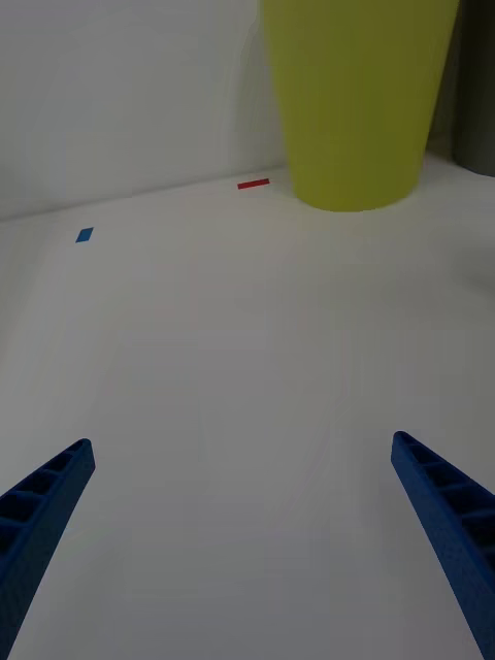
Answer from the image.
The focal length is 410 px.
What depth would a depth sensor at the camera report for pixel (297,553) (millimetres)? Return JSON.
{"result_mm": 226}
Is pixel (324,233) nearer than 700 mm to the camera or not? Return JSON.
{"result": true}
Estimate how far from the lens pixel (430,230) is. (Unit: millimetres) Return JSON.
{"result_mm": 428}
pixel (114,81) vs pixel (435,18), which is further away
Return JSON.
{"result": "pixel (114,81)"}
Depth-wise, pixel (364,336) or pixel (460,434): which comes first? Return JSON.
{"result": "pixel (460,434)"}
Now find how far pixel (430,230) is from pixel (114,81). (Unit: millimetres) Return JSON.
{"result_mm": 434}
